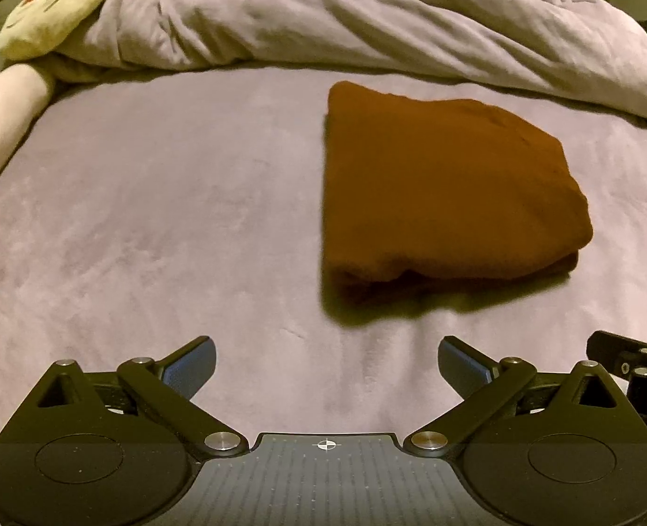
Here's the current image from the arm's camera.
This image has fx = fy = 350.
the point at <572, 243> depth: 22.4cm
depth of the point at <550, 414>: 6.1cm
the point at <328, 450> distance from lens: 6.1cm
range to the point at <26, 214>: 31.4cm
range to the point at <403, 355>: 22.9cm
